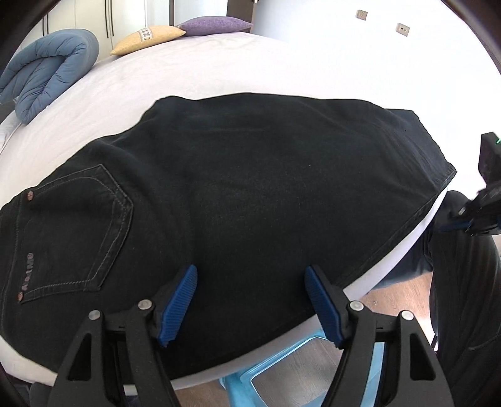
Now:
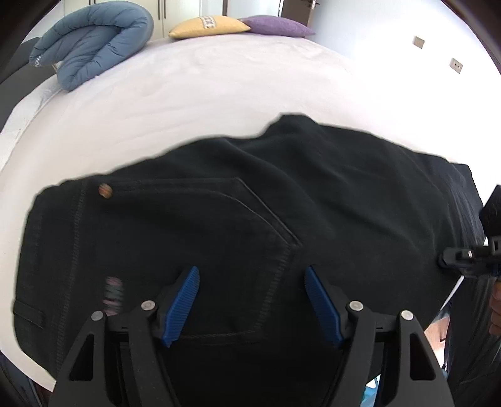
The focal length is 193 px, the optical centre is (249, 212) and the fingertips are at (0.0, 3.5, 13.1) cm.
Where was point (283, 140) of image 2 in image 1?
[143, 125]
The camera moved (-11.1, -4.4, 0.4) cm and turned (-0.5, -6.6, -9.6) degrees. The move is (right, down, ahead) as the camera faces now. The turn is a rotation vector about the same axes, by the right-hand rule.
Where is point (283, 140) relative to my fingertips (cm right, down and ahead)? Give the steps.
Same point in image 1: (143, 125)
Lens distortion: too large to triangulate
Depth by eye ≈ 17.6 cm
Right of the camera ≈ 3.3 cm
Down from the camera ≈ -7.1 cm
From the fingertips = (right, down, depth) − fingertips = (3.3, -7.1, 17.6) − (0.0, 3.5, 13.1) = (3.3, -10.6, 4.5) cm
Between the fingers? no
